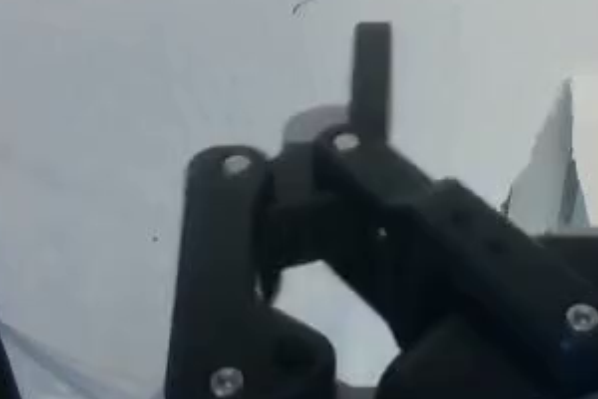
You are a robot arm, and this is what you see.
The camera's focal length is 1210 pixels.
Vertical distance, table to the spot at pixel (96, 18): 0.0 cm
